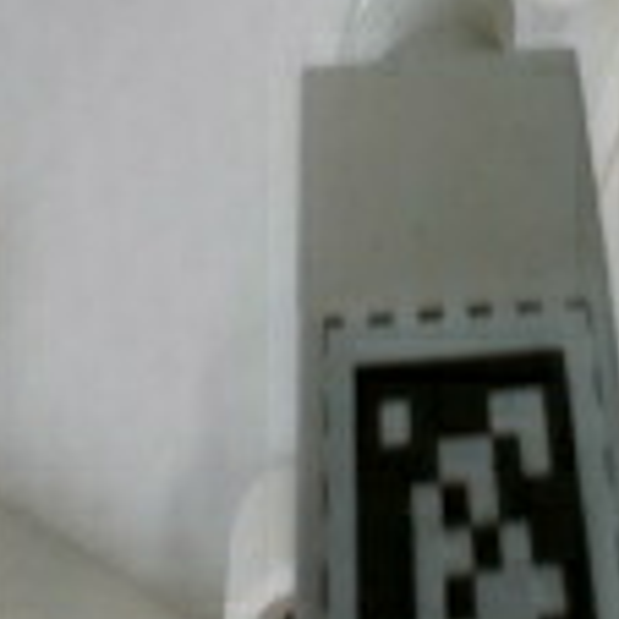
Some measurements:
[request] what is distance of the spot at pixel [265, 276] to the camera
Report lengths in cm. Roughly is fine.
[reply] 20 centimetres.
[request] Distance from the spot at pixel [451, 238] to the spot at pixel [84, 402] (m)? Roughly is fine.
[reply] 0.14 metres
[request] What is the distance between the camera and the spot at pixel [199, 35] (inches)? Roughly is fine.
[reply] The spot at pixel [199, 35] sits about 7 inches away.
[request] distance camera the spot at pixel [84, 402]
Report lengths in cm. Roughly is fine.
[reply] The camera is 21 centimetres from the spot at pixel [84, 402].
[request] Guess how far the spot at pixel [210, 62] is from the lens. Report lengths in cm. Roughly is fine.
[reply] The spot at pixel [210, 62] sits about 19 centimetres away.
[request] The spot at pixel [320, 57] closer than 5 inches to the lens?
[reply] Nope.
